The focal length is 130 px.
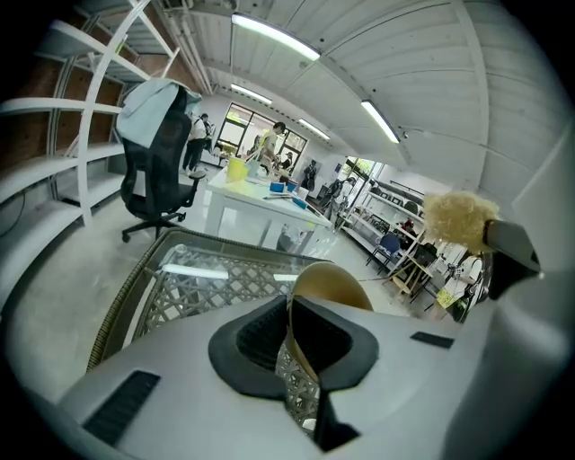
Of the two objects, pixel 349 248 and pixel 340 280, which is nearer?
pixel 340 280

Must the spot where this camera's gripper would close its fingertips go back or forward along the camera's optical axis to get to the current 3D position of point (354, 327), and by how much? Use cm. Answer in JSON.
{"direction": "back", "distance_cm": 4.9}

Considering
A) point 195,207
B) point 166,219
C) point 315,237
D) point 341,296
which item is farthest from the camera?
point 195,207

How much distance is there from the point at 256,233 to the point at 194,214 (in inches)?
34.03

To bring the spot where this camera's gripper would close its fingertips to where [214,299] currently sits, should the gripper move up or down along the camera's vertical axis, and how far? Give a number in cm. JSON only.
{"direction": "down", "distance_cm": 8.9}

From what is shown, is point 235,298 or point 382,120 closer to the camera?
point 235,298

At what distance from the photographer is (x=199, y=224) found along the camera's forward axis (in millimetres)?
1439

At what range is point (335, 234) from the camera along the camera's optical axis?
3.598 m

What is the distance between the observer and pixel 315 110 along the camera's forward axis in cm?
299.2

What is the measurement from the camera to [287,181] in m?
1.019

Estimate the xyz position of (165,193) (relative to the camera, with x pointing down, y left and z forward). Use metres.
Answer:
(-0.232, 0.784, 0.683)

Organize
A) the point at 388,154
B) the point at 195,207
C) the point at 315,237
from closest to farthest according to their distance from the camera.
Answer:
1. the point at 315,237
2. the point at 195,207
3. the point at 388,154

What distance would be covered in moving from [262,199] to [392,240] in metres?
2.958

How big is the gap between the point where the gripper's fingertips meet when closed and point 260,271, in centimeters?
27.5

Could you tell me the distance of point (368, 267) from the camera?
2.619 meters

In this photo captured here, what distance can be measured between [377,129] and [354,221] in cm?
269.1

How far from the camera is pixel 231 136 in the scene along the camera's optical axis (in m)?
4.024

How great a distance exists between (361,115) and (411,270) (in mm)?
3491

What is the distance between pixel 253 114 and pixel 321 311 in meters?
5.618

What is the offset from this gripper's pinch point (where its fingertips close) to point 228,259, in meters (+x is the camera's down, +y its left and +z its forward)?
(0.028, 0.170, 0.240)

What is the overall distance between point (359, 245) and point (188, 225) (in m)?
3.971

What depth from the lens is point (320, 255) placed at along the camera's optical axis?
2.285 m

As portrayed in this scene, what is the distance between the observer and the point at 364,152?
3.884 meters

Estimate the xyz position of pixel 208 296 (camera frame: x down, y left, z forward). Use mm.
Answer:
(136, 161, 238)

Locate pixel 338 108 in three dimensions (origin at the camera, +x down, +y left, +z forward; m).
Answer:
(-2.872, -1.190, 2.459)

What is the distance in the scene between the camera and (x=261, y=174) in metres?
0.954
